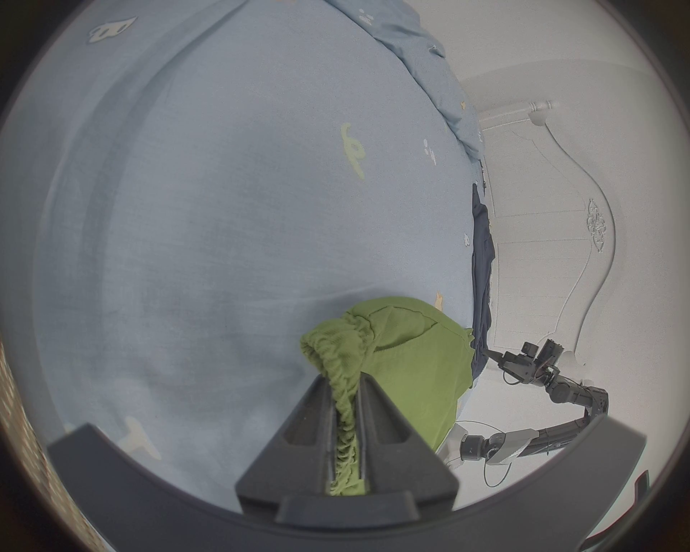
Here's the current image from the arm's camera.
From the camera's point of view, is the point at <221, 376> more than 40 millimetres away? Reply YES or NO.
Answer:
YES
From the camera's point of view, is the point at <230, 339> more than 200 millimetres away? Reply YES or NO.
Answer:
NO
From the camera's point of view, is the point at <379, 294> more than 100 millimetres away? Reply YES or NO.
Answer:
YES
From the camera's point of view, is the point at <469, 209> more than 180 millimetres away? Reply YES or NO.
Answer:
YES
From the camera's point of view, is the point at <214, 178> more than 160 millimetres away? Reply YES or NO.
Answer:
NO
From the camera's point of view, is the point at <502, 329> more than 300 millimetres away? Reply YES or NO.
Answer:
YES
